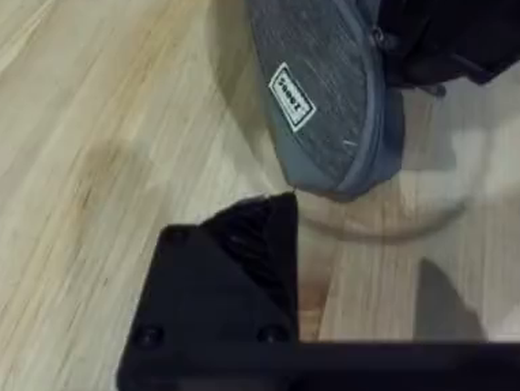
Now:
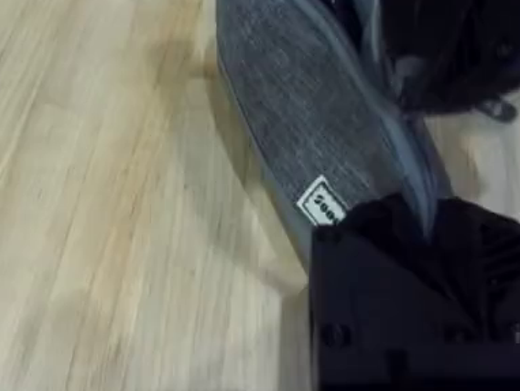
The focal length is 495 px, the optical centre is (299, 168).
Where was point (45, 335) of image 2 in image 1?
[59, 132]
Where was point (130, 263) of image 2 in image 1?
[137, 99]
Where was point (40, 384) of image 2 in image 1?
[47, 165]
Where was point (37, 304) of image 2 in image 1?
[57, 109]
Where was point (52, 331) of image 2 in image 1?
[65, 131]
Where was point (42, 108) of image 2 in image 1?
out of view
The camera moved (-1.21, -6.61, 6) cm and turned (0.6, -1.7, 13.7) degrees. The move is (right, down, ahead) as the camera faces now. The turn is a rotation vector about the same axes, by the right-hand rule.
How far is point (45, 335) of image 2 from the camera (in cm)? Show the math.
Same point in image 1: (59, 132)
Lens distortion: small
Corrected for the turn = (59, 132) rotated by (-0.6, 1.7, -13.7) degrees = (76, 193)
Disparity in y = 193 - 335 = -142 px
Pixels from centre = 193 - 168 = 25 px
Depth = (focal length × move down - pixels from centre × move ahead) / disparity = (495 × (-6.61) - 25 × 6) / (-142) = (-3271.95 - 150) / (-142) = -3421.95 / (-142) = 24.1 cm
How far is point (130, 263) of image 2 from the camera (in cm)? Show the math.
Same point in image 1: (137, 99)
Lens distortion: small
Corrected for the turn = (137, 99) rotated by (-0.6, 1.7, -13.7) degrees = (142, 143)
Disparity in y = 143 - 263 = -120 px
Pixels from centre = 143 - 168 = -25 px
Depth = (focal length × move down - pixels from centre × move ahead) / disparity = (495 × (-6.61) - (-25) × 6) / (-120) = (-3271.95 - (-150)) / (-120) = -3121.95 / (-120) = 26.0 cm
